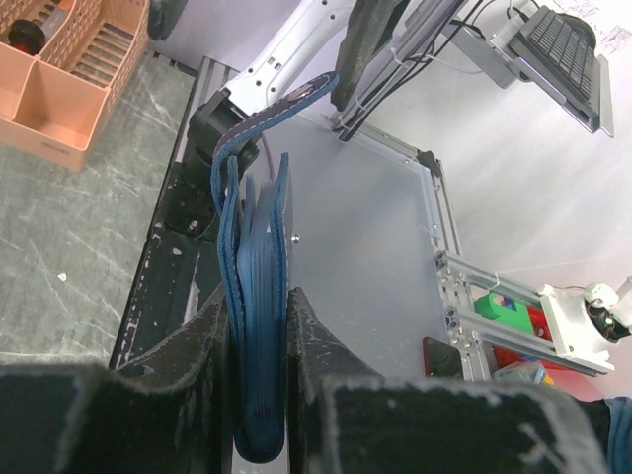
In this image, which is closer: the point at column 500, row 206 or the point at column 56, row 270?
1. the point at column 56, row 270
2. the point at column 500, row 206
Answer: 1
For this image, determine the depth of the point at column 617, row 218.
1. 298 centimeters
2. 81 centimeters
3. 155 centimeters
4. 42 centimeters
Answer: 3
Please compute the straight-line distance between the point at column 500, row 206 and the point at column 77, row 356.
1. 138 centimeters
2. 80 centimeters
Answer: 1
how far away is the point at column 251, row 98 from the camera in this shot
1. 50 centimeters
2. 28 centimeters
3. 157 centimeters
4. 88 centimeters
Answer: 1
